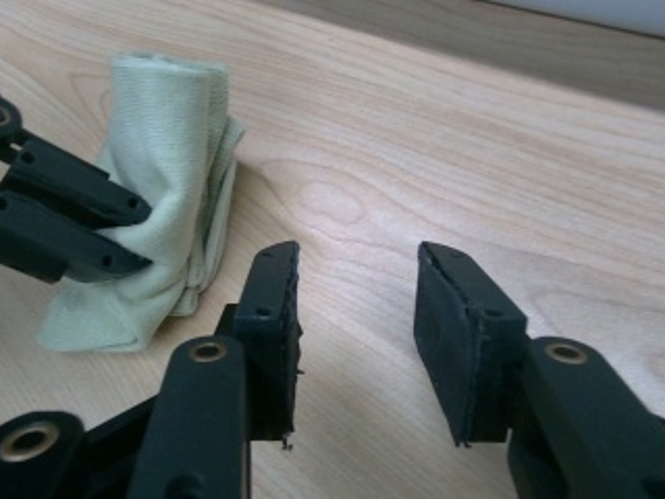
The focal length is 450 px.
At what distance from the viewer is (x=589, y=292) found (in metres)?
0.12

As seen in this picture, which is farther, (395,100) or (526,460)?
(395,100)

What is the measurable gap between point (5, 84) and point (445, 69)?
229mm

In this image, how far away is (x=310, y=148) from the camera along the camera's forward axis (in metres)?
0.16

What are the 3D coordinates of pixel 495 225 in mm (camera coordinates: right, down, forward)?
(46, -7, 129)

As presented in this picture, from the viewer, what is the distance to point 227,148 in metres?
0.14

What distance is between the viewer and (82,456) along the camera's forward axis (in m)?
0.05

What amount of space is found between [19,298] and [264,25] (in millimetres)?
148

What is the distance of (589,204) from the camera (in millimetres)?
125

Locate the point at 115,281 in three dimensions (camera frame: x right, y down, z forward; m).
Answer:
(-0.066, 0.010, 0.135)

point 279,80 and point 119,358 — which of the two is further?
point 279,80

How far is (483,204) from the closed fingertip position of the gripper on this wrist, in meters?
0.05

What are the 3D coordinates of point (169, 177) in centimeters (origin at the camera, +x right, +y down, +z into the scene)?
(-4.3, -1.9, 11.7)

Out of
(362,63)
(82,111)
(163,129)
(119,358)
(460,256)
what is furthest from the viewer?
(82,111)

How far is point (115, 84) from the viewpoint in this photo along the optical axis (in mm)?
112

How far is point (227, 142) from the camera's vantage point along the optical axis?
135 millimetres

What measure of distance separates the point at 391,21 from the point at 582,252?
11.0 cm

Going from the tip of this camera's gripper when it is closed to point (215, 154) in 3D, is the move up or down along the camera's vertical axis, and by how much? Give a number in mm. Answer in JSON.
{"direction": "up", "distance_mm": 35}

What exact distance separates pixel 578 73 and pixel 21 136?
160mm

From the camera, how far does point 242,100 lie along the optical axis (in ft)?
0.58

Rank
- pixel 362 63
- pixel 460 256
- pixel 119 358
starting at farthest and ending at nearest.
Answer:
1. pixel 362 63
2. pixel 119 358
3. pixel 460 256

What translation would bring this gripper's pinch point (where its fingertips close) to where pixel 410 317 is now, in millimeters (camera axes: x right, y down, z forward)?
(16, 12, 14)

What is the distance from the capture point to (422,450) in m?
0.11

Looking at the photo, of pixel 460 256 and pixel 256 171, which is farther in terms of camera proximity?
pixel 256 171

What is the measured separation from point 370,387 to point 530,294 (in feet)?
0.16

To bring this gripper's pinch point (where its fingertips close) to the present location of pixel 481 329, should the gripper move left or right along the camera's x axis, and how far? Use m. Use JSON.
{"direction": "right", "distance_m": 0.017}
